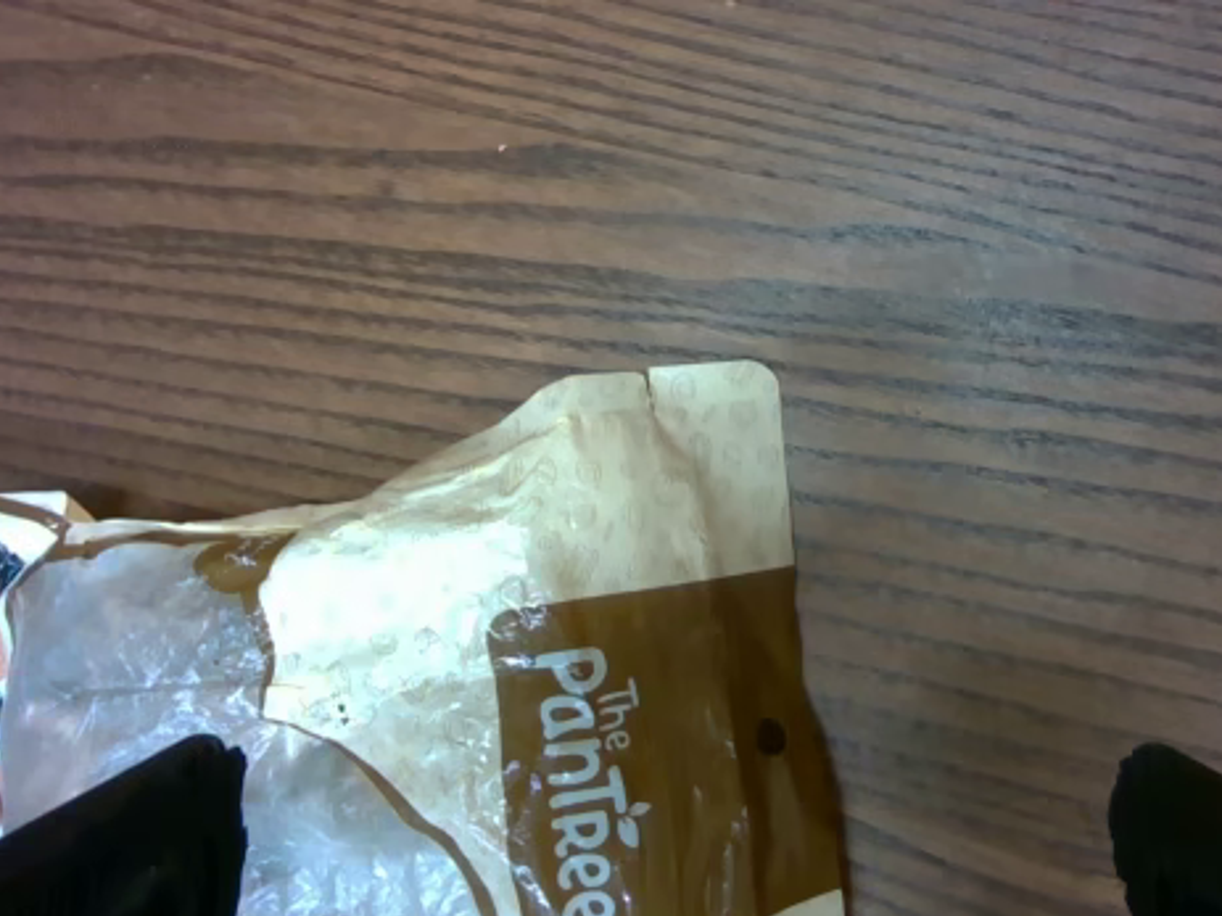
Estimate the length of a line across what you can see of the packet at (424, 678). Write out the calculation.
Physical size ≈ 17.2 cm
Opposite edges: (7, 706), (797, 654)
Size in pixels = sqrt((797 - 7)^2 + (706 - 654)^2) = 792 px
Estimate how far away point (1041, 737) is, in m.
0.176
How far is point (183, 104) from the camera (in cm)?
20.0
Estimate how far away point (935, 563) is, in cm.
17.7
